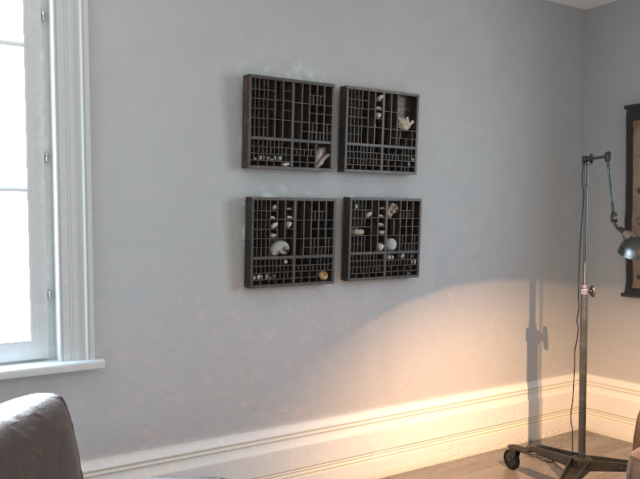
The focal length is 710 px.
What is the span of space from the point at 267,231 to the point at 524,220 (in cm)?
181

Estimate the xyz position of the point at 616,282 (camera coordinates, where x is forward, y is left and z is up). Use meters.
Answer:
(4.45, -1.80, -0.26)

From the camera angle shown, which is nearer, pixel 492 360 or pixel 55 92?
pixel 55 92

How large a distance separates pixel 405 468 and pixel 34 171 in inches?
94.0

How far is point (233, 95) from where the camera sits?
3213mm

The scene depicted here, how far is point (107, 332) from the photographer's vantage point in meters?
2.90

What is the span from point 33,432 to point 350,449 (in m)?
1.96

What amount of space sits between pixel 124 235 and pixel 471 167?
6.72 feet

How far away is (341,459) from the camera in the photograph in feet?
11.6

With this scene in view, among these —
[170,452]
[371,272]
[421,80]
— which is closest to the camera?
[170,452]

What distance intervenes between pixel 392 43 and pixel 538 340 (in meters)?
2.02

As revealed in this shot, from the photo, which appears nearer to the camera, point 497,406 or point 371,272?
point 371,272

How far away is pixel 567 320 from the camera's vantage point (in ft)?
15.0

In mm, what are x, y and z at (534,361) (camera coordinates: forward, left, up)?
(4414, -1309, -744)

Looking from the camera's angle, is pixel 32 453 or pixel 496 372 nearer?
pixel 32 453

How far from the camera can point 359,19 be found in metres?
3.61

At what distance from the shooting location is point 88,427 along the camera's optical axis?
9.36 ft

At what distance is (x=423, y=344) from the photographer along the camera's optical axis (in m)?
3.89

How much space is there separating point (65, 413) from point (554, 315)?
10.7 ft

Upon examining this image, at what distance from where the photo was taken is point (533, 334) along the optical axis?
173 inches

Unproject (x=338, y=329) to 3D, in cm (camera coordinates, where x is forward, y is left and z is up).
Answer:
(357, -9, -45)

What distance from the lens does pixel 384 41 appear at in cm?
370

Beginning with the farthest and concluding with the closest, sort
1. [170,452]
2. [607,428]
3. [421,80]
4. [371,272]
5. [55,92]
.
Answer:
[607,428] > [421,80] > [371,272] > [170,452] > [55,92]
